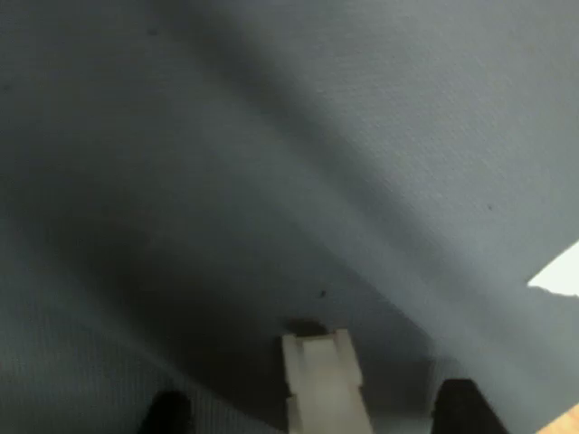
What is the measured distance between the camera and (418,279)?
0.328ft

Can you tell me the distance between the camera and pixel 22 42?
0.075 metres

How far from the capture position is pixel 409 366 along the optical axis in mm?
108

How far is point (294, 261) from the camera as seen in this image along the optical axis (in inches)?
3.74

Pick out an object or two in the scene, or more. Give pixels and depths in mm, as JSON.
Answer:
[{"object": "white terminal", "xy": [326, 385], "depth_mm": 88}]

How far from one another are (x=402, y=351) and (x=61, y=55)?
3.06 inches

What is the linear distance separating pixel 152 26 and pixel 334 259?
0.047 meters

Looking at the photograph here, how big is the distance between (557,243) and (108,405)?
0.288 feet

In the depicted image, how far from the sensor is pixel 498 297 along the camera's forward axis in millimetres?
104

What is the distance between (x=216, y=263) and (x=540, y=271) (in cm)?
5.9

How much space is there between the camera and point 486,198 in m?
0.094

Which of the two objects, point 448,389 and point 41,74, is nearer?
point 41,74

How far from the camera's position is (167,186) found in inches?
3.40

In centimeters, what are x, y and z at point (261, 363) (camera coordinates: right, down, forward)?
(-0.5, 2.7, 10.3)

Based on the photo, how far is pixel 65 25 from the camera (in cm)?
7.5

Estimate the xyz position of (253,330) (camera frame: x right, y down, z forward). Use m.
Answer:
(-0.007, 0.020, 0.100)

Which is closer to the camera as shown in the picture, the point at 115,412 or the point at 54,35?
the point at 54,35
